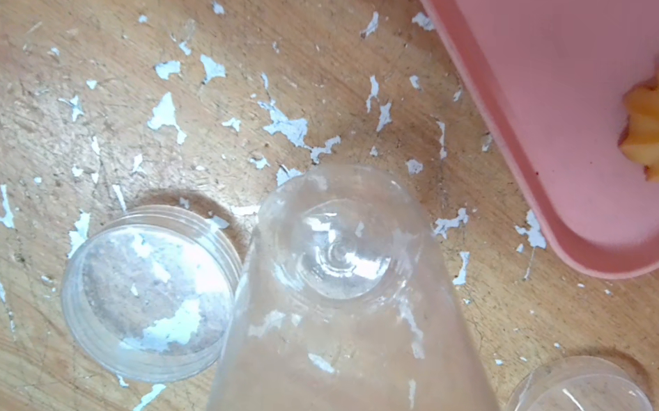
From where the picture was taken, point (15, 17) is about 17 cm away.
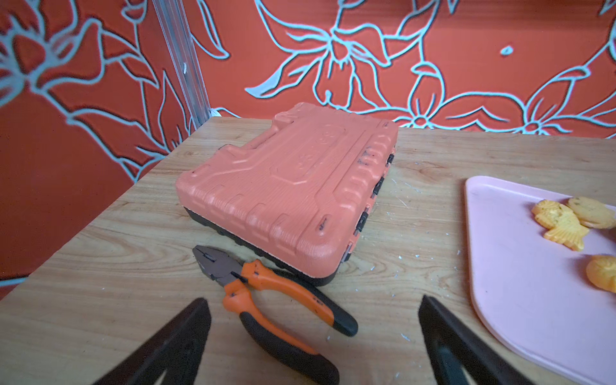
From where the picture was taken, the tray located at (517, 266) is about 21 cm away.
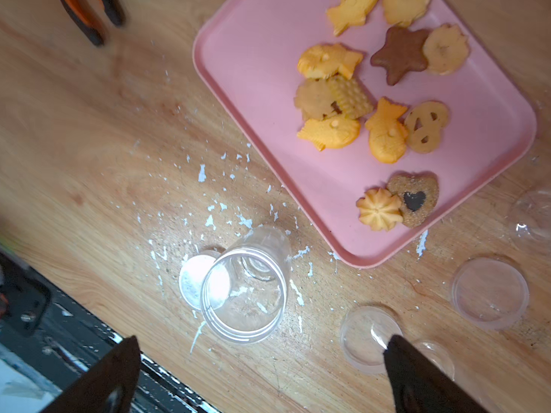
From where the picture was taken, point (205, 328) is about 31 cm away.
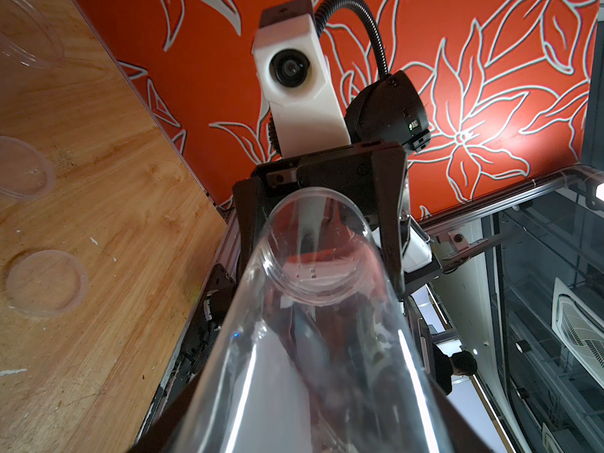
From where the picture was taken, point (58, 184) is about 33 cm away.
